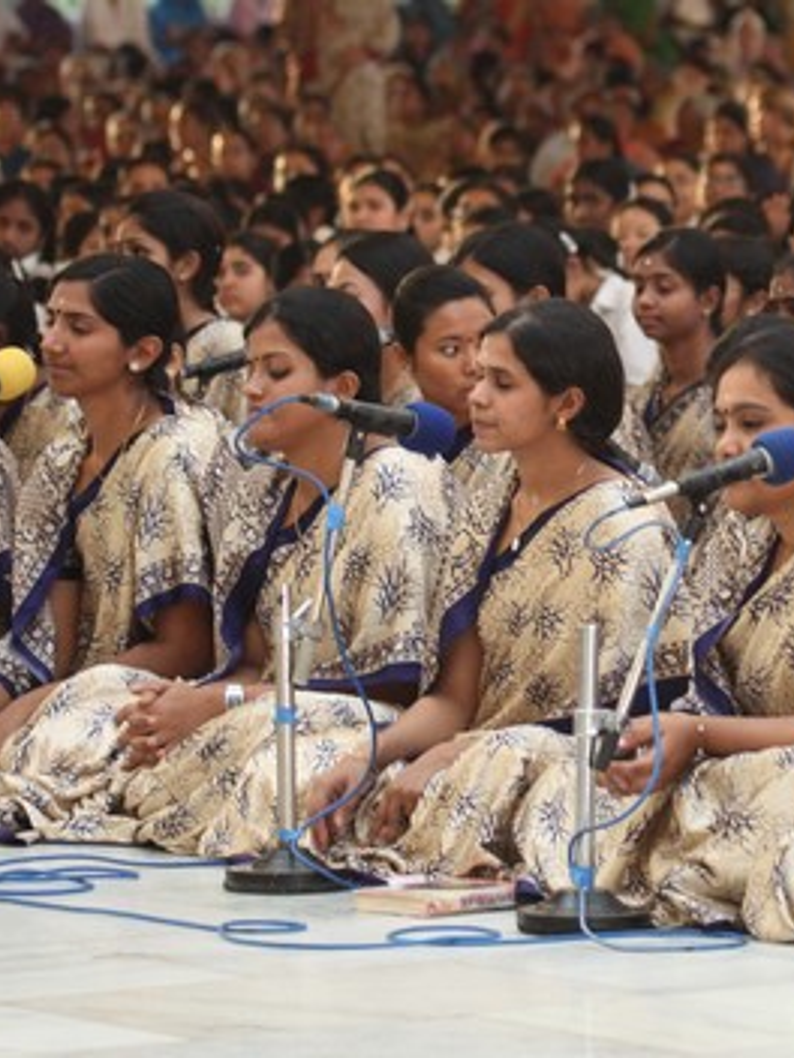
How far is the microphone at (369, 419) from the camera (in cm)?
673.0
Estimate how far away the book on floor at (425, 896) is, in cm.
691.0
